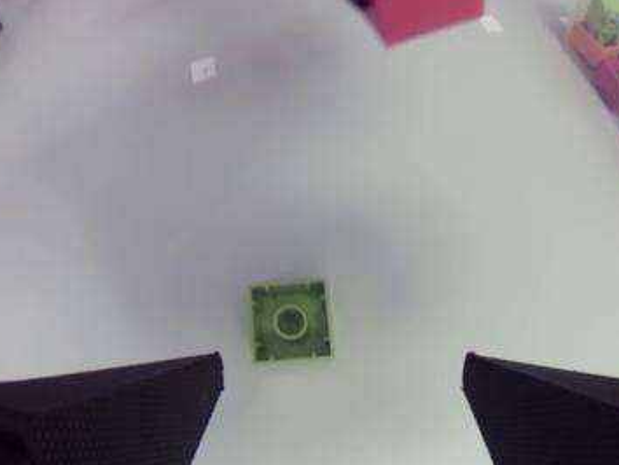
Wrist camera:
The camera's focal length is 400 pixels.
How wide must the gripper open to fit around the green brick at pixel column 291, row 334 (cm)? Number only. 3.1
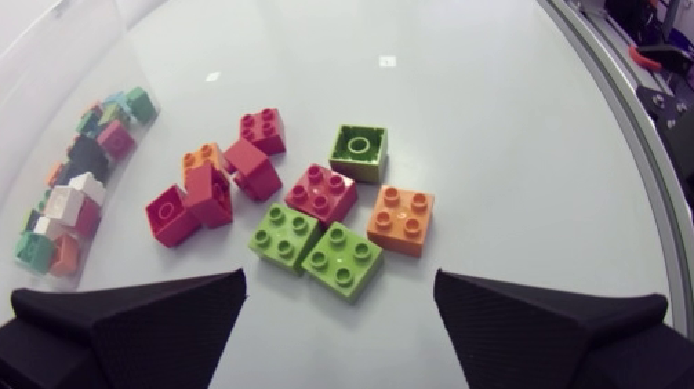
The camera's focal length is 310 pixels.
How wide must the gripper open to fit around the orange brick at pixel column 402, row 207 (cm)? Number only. 3.1
